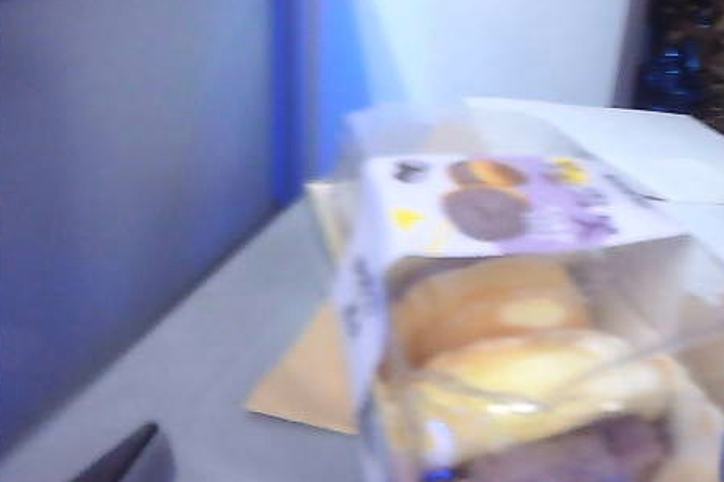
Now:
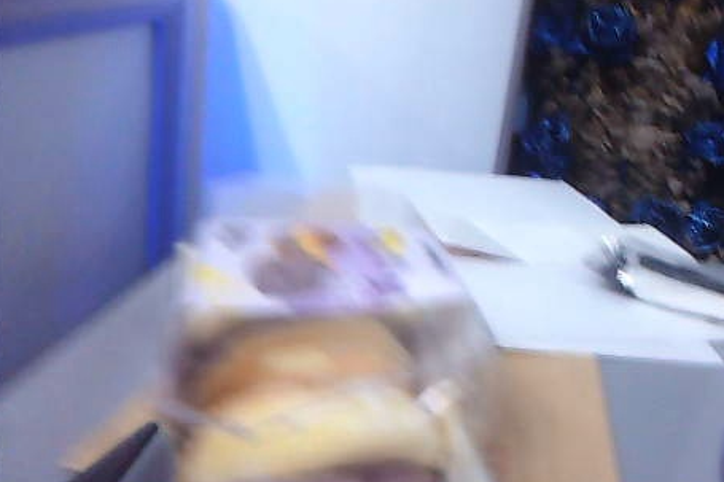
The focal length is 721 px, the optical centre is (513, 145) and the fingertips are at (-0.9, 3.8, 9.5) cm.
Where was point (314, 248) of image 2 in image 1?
[503, 183]
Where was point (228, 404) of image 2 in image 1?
[449, 359]
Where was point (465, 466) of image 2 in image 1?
[702, 427]
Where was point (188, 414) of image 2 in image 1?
[404, 371]
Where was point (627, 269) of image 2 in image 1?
out of view
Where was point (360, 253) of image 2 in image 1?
[554, 191]
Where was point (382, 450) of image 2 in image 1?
[626, 409]
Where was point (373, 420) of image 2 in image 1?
[613, 375]
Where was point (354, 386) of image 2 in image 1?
[580, 337]
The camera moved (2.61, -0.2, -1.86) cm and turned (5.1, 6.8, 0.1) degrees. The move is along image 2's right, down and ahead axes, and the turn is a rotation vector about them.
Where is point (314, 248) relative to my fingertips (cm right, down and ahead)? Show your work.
Match in image 1: (503, 183)
Lens distortion: small
With the camera's turn undone = (503, 183) rotated by (-5.1, -6.8, -0.1) degrees = (416, 249)
Parallax in x = 416 - 314 = 102 px
Pixels from centre = 416 - 513 = -97 px
Depth = (focal length · move right - pixels from centre · move ahead) / parallax = (721 · 2.61 - (-97) · (-1.86)) / 102 = (1881.81 - 180.42) / 102 = 1701.39 / 102 = 16.7 cm
Right of the camera = (x - centre x) · depth / focal length = (314 - 513) · 16.7 / 721 = -4.6 cm
Down from the camera = (y - centre y) · depth / focal length = (248 - 145) · 16.7 / 721 = 2.4 cm
Offset = (right, down, depth) - fingertips = (-4.6, 2.4, 16.7) - (-0.9, 3.8, 9.5) = (-3.7, -1.4, 7.2) cm
Between the fingers? no
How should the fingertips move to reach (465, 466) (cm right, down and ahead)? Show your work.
Match in image 1: (702, 427)
Lens distortion: small
With the camera's turn undone = (702, 427) rotated by (-5.1, -6.8, -0.1) degrees = (619, 496)
Parallax in x = 619 - 465 = 154 px
Pixels from centre = 619 - 513 = 106 px
Depth = (focal length · move right - pixels from centre · move ahead) / parallax = (721 · 2.61 - 106 · (-1.86)) / 154 = (1881.81 - (-197.16)) / 154 = 2078.97 / 154 = 13.5 cm
Right of the camera = (x - centre x) · depth / focal length = (465 - 513) · 13.5 / 721 = -0.9 cm
Down from the camera = (y - centre y) · depth / focal length = (466 - 145) · 13.5 / 721 = 6.0 cm
Offset = (right, down, depth) - fingertips = (-0.9, 6.0, 13.5) - (-0.9, 3.8, 9.5) = (0.0, 2.2, 4.0) cm
Between the fingers? no
